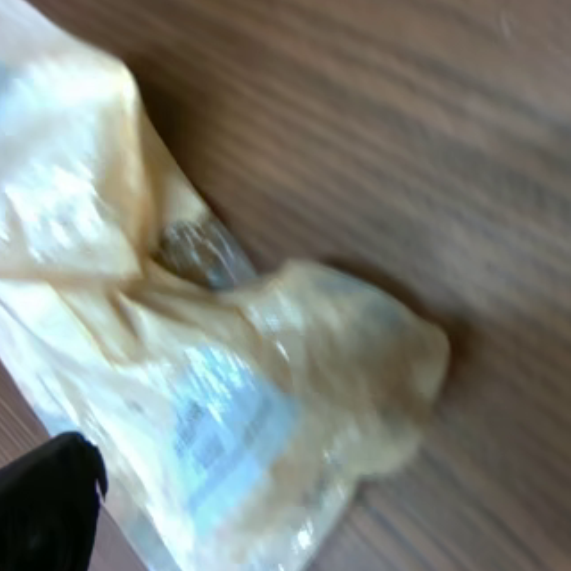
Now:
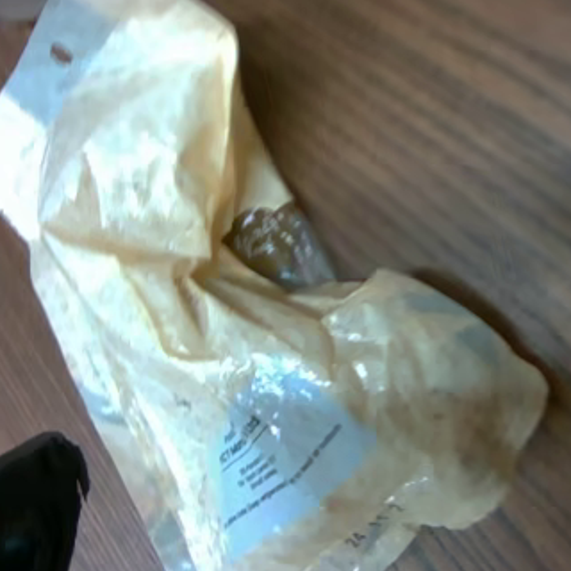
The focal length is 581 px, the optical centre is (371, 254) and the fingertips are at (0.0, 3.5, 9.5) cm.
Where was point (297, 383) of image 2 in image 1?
[228, 370]
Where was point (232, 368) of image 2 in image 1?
[171, 367]
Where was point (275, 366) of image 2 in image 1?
[207, 359]
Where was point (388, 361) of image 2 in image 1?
[305, 340]
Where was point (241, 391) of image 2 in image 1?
[182, 386]
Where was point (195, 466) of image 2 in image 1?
[155, 462]
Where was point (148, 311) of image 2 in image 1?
[88, 329]
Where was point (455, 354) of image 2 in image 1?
[363, 325]
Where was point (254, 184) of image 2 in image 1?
[171, 200]
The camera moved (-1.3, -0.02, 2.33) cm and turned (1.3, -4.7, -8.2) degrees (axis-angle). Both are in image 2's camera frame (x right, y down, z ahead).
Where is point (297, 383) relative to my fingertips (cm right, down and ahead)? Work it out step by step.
Same point in image 1: (228, 370)
Lens distortion: small
Without the rotation = (228, 370) rotated by (-1.3, 4.7, 8.2) degrees = (261, 364)
Shift in x = 261 - 297 = -36 px
Pixels from centre = 261 - 371 = -110 px
Depth = (focal length * move right - pixels from centre * move ahead) / shift = (581 * (-1.3) - (-110) * 2.33) / (-36) = (-755.3 - (-256.3)) / (-36) = -499 / (-36) = 13.9 cm
Right of the camera = (x - centre x) * depth / focal length = (297 - 371) * 13.9 / 581 = -1.8 cm
Down from the camera = (y - centre y) * depth / focal length = (383 - 254) * 13.9 / 581 = 3.1 cm
Offset = (right, down, depth) - fingertips = (-1.8, 3.1, 13.9) - (0.0, 3.5, 9.5) = (-1.8, -0.4, 4.4) cm
Between the fingers? no
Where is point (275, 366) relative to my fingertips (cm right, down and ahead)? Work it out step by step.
Same point in image 1: (207, 359)
Lens distortion: small
Without the rotation = (207, 359) rotated by (-1.3, 4.7, 8.2) degrees = (243, 350)
Shift in x = 243 - 275 = -32 px
Pixels from centre = 243 - 371 = -128 px
Depth = (focal length * move right - pixels from centre * move ahead) / shift = (581 * (-1.3) - (-128) * 2.33) / (-32) = (-755.3 - (-298.24)) / (-32) = -457.06 / (-32) = 14.3 cm
Right of the camera = (x - centre x) * depth / focal length = (275 - 371) * 14.3 / 581 = -2.4 cm
Down from the camera = (y - centre y) * depth / focal length = (366 - 254) * 14.3 / 581 = 2.8 cm
Offset = (right, down, depth) - fingertips = (-2.4, 2.8, 14.3) - (0.0, 3.5, 9.5) = (-2.4, -0.7, 4.8) cm
Between the fingers? no
